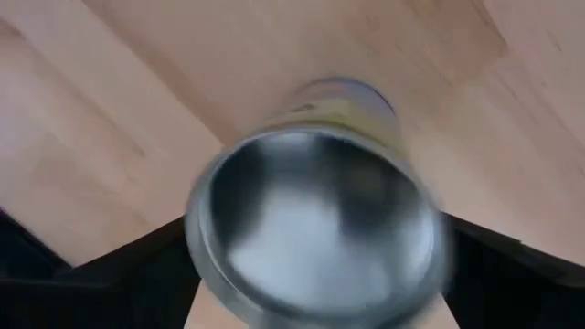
Input: Estimate the distance that separates the surface at (544, 126) and the surface at (220, 203). Reply in plain English.
Output: About 154 mm, straight-line.
Input: In this image, which is closer: the surface at (314, 194) or the surface at (216, 139)? Reply in plain English.
Output: The surface at (314, 194) is closest.
Input: What's the range from the camera to the surface at (551, 152)? Reply in plain English.
Output: That's 145 mm.
Input: What's the depth of the surface at (220, 203) in this frame? Reply in plain English.
Output: I'd estimate 88 mm.
Input: Taking 300 mm as the threshold, is the surface at (544, 126) beyond it from the camera?
Output: No.
